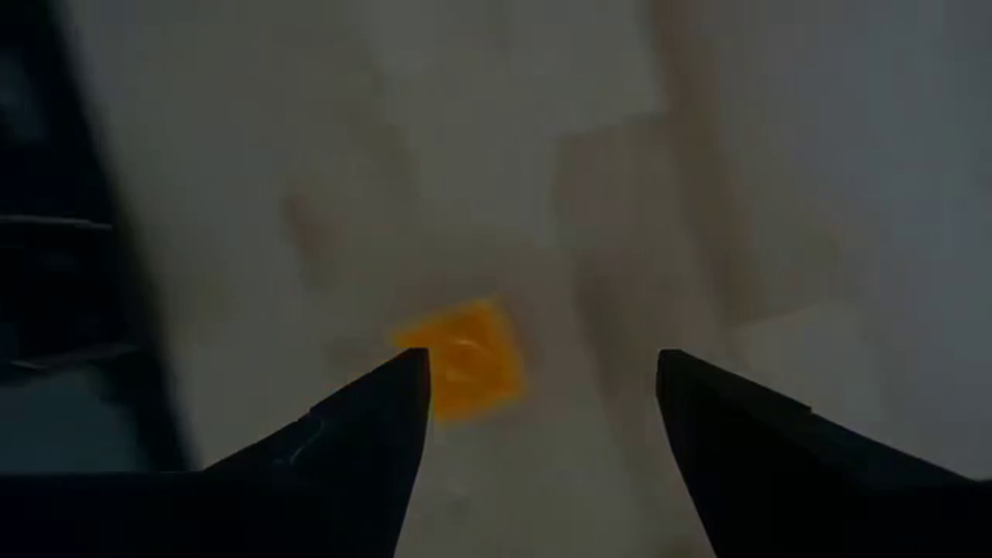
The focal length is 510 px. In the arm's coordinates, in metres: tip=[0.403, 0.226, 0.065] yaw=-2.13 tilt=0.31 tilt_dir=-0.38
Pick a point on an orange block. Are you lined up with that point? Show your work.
Orange block: pixel (458, 360)
Where the gripper would land: (542, 324)
Offset right in the image ~ -0.027 m
Offset up in the image ~ -0.008 m
Image right, in the arm's axes = (cos(yaw), sin(yaw)) = (cos(-2.13), sin(-2.13)) = (-0.531, -0.848)
Image up, in the arm's axes = (-sin(yaw), cos(yaw)) = (0.848, -0.531)
Move = offset right * image right + offset up * image up = -0.027 * (-0.531, -0.848) + (-0.008) * (0.848, -0.531) = (0.008, 0.027) m
Goal = tip + move = (0.403, 0.226) + (0.008, 0.027) = (0.411, 0.253) m
Length of the move = sqrt(0.008**2 + 0.027**2) = 0.028 m
Lined up (within 0.02 m)? 0.028 >= 0.02, so no
